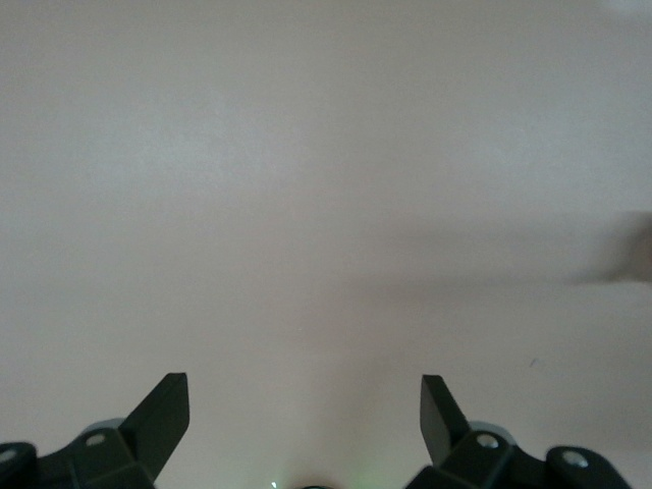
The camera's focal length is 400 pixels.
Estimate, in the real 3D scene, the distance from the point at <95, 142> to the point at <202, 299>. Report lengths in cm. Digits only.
30.2
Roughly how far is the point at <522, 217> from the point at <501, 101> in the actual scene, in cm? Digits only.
18.9
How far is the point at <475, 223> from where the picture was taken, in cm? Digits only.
65.1
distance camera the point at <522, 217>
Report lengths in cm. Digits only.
65.0
